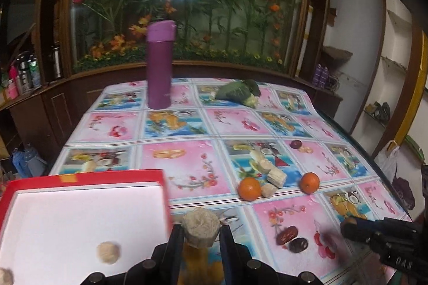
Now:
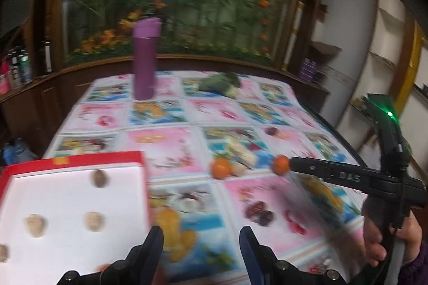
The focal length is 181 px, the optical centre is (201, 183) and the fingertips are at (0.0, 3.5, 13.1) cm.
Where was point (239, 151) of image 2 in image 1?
[266, 167]
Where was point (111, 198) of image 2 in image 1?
[128, 223]
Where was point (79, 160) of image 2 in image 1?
[90, 178]
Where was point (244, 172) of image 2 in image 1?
[273, 192]
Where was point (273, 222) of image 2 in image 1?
[305, 248]
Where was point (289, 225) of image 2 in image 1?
[320, 250]
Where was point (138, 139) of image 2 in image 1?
[155, 153]
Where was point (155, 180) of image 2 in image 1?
[177, 203]
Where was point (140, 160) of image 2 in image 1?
[159, 179]
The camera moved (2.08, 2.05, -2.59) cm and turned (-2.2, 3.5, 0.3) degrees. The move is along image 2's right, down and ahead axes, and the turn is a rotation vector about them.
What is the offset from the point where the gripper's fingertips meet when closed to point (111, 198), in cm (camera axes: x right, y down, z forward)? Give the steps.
Same point in image 1: (128, 223)
Lens distortion: too large to triangulate
Depth ≈ 21.3 cm
Right of the camera ≈ -11.6 cm
Down from the camera ≈ 2.0 cm
From the fingertips = (right, down, depth) - fingertips = (-11.6, 2.0, 21.3) - (0.0, 3.5, 13.1) = (-11.6, -1.5, 8.2) cm
Is that point where the fingertips would close? no
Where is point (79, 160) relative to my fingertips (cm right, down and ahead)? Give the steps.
Same point in image 1: (90, 178)
Lens distortion: too large to triangulate
Depth ≈ 22.1 cm
Right of the camera ≈ -18.0 cm
Down from the camera ≈ -3.4 cm
From the fingertips = (right, down, depth) - fingertips = (-18.0, -3.4, 22.1) - (0.0, 3.5, 13.1) = (-18.0, -6.9, 9.0) cm
Is that point where the fingertips would close? no
